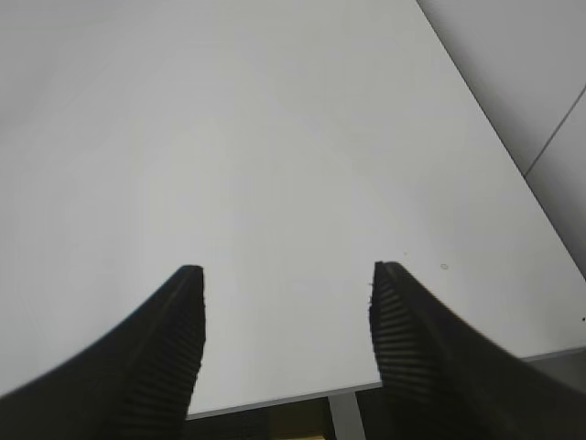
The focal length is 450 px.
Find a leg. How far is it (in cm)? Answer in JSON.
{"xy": [342, 416], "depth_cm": 39.3}
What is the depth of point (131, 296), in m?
0.363
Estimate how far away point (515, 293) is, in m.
0.376
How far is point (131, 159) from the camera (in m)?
0.445
